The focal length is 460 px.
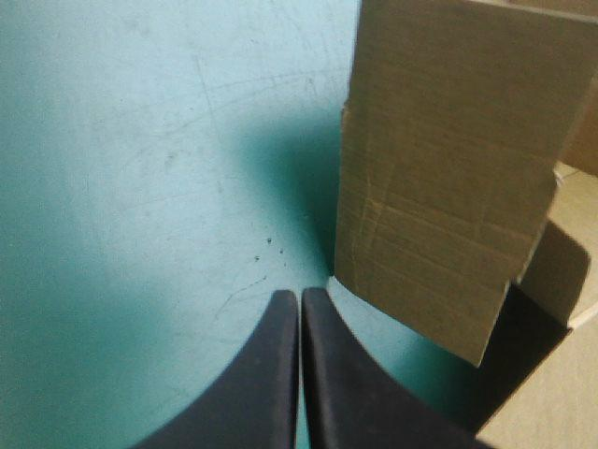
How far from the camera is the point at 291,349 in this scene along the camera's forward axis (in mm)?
88

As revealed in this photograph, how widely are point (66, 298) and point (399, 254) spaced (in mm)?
177

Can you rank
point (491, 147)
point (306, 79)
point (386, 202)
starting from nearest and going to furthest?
point (491, 147), point (386, 202), point (306, 79)

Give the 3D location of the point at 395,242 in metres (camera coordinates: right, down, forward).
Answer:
(0.053, 0.022, 0.242)

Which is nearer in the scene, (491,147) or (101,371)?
(491,147)

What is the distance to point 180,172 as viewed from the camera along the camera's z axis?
280mm

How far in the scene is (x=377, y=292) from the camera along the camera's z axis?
0.913 feet

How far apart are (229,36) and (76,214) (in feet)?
0.491

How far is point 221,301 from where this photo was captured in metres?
0.276

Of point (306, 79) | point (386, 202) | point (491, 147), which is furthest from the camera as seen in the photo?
point (306, 79)

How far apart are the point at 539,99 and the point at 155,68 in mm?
216

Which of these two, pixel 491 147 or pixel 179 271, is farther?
pixel 179 271

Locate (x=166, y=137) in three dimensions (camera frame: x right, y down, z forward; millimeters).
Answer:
(-78, -38, 280)

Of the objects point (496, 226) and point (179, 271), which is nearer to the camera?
point (496, 226)

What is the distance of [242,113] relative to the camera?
0.991 feet

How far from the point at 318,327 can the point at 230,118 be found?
0.224 metres

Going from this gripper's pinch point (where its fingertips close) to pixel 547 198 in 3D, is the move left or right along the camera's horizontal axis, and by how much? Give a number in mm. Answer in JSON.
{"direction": "right", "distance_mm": 92}

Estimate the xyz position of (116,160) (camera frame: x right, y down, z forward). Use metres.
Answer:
(-0.103, -0.024, 0.267)

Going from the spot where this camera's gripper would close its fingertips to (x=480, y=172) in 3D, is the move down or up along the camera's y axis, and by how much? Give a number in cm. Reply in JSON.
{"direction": "up", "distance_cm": 4.3}

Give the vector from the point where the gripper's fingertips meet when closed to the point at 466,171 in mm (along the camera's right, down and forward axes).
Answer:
(69, -44, 70)

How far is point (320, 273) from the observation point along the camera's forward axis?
0.996ft

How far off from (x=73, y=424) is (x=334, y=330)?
20.7 cm

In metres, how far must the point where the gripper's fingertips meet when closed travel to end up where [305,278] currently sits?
0.180

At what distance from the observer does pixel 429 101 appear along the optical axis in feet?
0.609

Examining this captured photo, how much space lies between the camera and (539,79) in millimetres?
155

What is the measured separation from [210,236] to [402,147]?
13.1cm

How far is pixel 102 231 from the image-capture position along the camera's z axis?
25.8 centimetres
